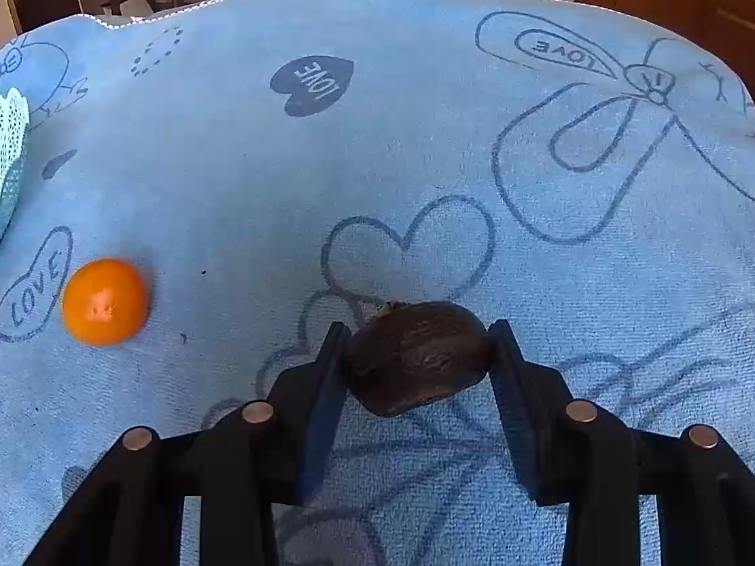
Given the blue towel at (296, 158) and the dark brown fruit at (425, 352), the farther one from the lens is the blue towel.
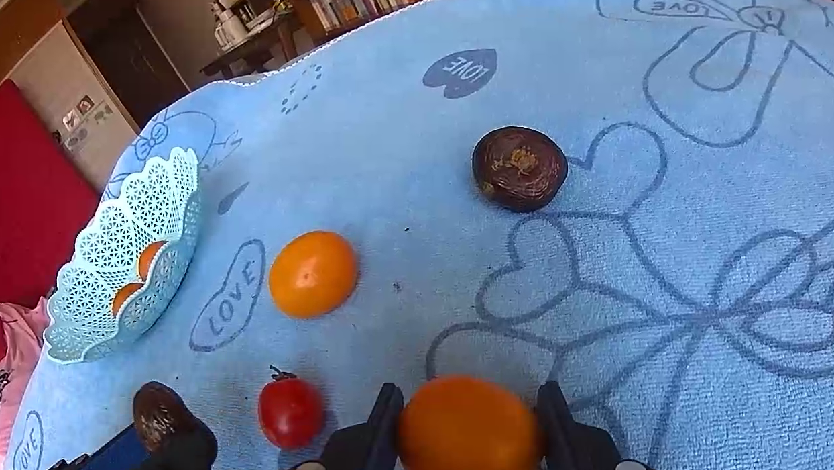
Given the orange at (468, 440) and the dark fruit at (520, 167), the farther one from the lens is the dark fruit.
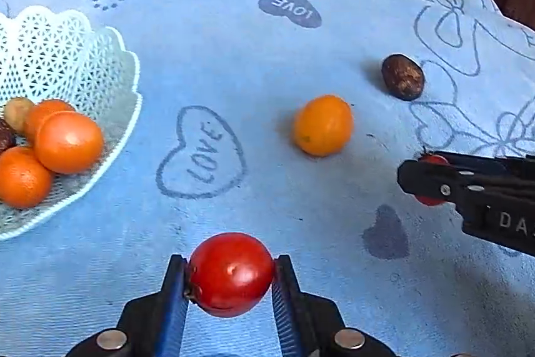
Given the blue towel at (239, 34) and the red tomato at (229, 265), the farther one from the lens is the blue towel.
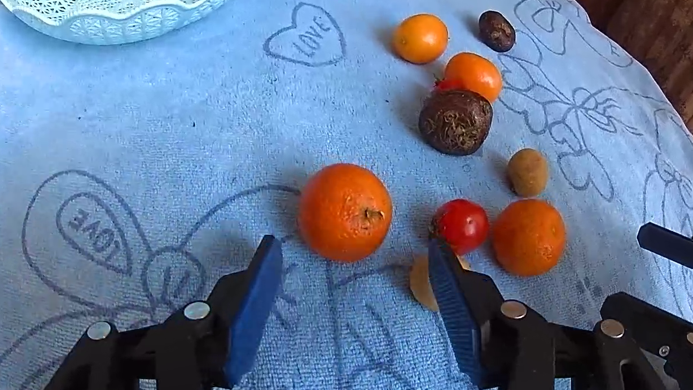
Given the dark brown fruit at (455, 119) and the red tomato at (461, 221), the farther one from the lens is the dark brown fruit.
